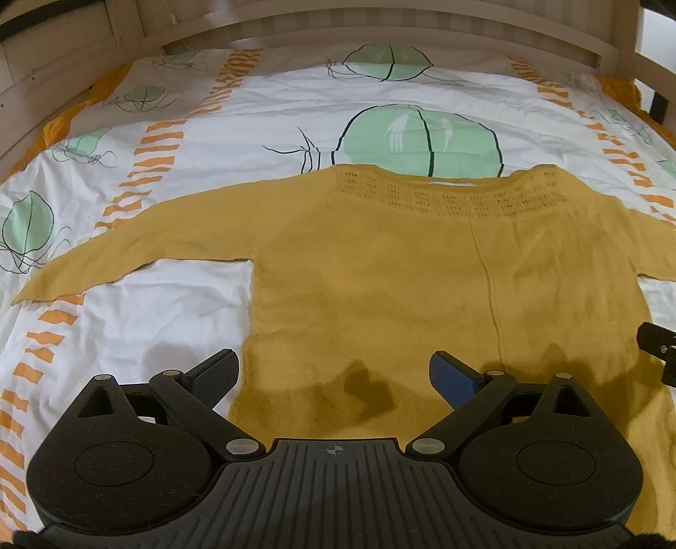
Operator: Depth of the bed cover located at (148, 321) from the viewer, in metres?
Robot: It's roughly 0.252 m from the lens.
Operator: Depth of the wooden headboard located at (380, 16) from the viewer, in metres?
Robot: It's roughly 0.769 m from the lens.
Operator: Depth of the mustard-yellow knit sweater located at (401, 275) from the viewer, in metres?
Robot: It's roughly 0.259 m from the lens.
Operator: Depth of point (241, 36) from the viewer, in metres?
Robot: It's roughly 0.836 m from the lens.
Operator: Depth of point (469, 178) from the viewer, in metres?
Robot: It's roughly 0.344 m from the lens.
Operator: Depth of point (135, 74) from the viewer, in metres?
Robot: It's roughly 0.634 m from the lens.
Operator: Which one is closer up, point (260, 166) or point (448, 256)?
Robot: Should be point (448, 256).
